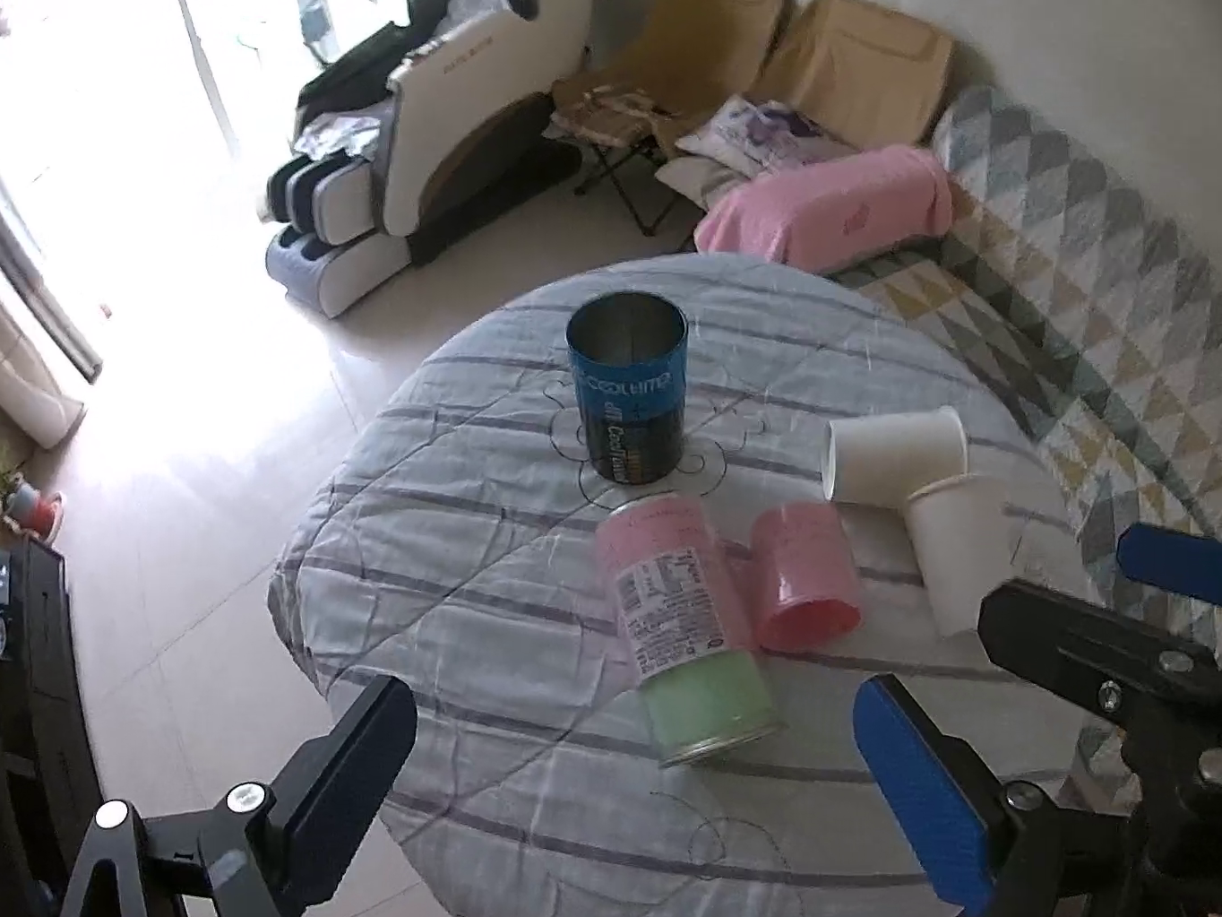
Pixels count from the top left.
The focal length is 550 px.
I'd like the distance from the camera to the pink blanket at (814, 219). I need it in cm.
79.4cm.
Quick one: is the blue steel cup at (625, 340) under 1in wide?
No.
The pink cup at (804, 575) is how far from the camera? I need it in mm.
268mm.
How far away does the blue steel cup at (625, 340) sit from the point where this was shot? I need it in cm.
29.8cm.
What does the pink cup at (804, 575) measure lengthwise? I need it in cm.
8.2cm.
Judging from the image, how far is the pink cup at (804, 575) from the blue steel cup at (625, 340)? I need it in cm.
16.0cm.
